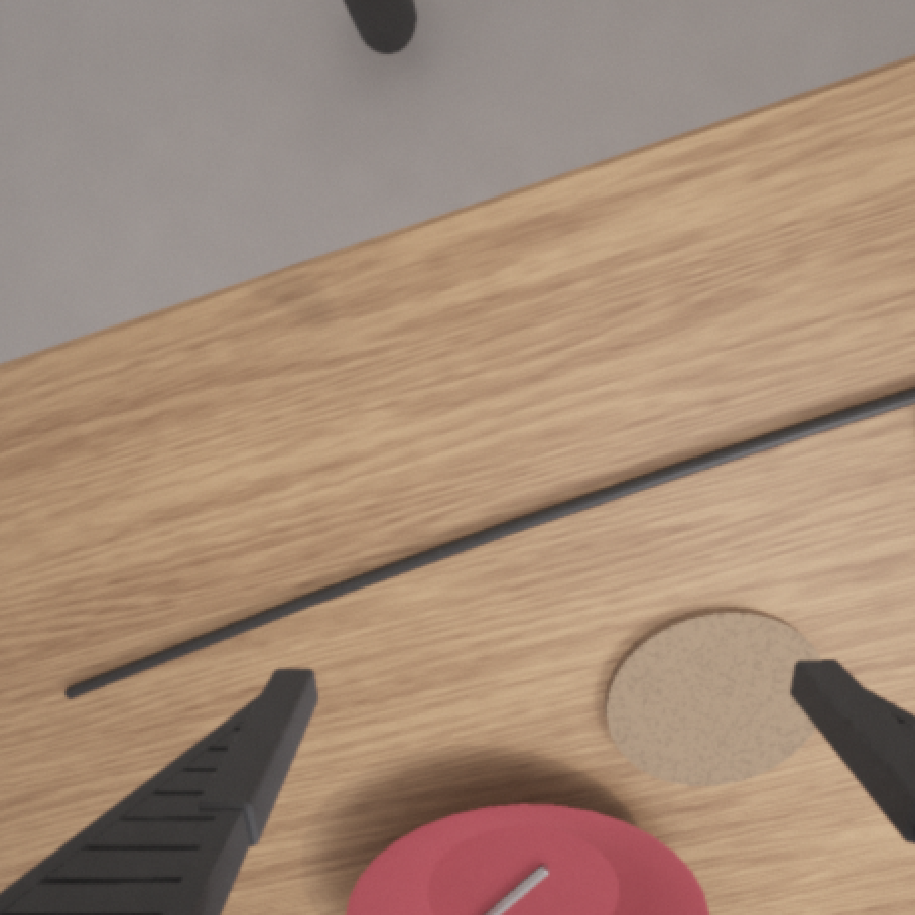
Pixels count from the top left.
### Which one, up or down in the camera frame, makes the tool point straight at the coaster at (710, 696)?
down

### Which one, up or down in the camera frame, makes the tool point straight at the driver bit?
down

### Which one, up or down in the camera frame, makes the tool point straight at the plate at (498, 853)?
down

